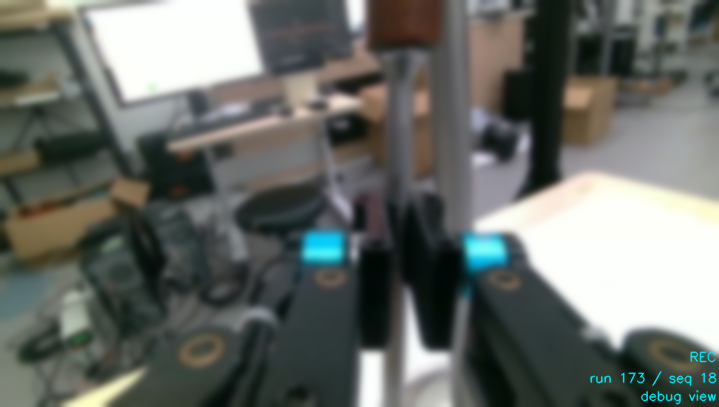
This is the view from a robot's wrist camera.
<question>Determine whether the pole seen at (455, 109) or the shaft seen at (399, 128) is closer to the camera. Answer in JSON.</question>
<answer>{"value": "shaft"}</answer>
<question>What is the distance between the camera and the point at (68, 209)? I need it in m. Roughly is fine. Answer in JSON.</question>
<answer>{"value_m": 2.1}</answer>
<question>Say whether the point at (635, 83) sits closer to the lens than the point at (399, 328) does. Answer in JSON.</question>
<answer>{"value": false}</answer>
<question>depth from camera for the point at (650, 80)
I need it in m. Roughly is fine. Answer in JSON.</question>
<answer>{"value_m": 3.5}</answer>
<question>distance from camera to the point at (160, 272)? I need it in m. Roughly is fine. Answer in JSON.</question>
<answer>{"value_m": 1.5}</answer>
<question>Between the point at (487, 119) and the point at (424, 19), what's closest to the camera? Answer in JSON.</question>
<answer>{"value": "point at (424, 19)"}</answer>
